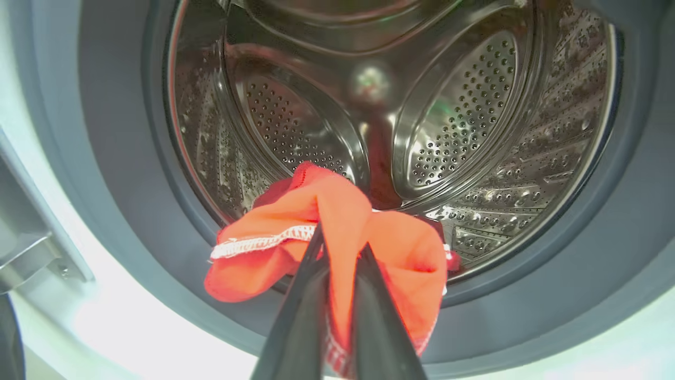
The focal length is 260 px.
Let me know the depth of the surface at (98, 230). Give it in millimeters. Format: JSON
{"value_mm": 154}
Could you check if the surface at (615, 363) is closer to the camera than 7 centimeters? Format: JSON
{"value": false}
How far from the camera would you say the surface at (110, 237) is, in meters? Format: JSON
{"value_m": 0.157}
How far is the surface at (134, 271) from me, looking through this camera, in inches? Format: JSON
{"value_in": 6.6}
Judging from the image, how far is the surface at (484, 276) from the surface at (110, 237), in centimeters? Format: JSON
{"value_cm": 26.7}
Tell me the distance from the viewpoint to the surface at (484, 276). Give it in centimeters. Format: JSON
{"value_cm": 20.0}
